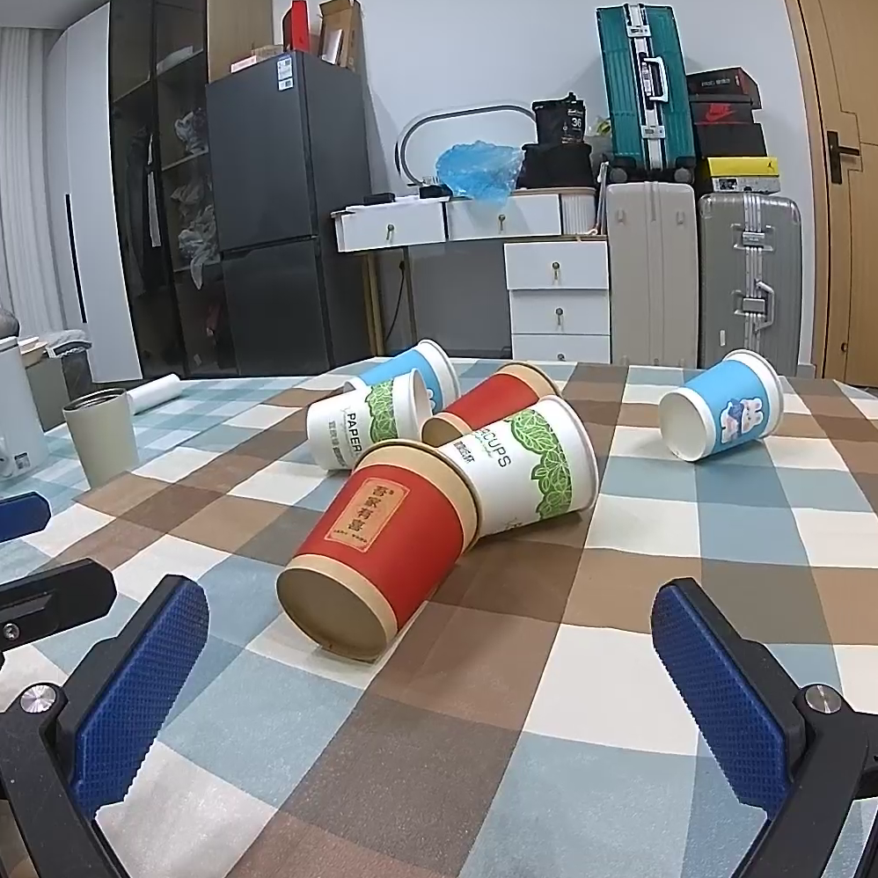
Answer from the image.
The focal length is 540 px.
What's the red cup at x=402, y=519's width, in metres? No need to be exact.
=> roughly 0.06 m
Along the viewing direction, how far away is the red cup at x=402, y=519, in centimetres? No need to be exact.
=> roughly 23 cm
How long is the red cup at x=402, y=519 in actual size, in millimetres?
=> roughly 104 mm
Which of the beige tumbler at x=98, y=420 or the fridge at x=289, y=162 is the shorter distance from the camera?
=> the beige tumbler
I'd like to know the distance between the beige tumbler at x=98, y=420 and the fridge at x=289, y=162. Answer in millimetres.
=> roughly 1741 mm
